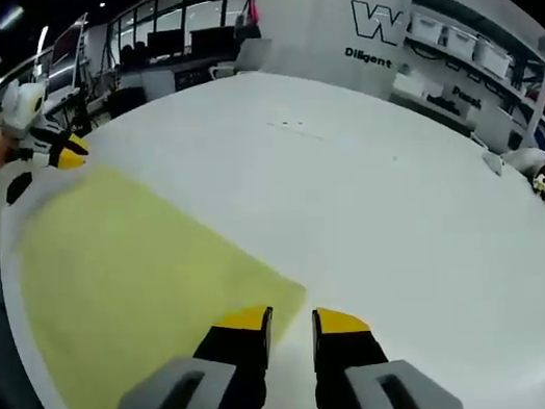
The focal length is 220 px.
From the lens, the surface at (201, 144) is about 34.7 centimetres away.
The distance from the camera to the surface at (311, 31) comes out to 181.9 centimetres.
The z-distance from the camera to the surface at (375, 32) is 162.6 centimetres.
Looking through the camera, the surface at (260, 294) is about 16.5 centimetres away.
